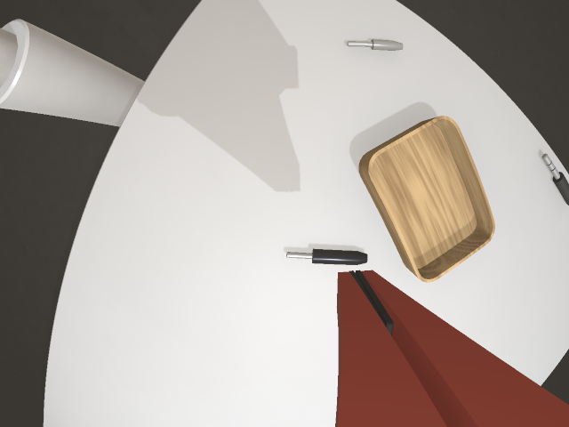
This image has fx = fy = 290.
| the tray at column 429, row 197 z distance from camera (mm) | 192 |
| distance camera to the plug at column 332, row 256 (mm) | 193 |
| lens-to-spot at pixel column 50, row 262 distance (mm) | 935 |
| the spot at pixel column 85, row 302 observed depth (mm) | 213 |
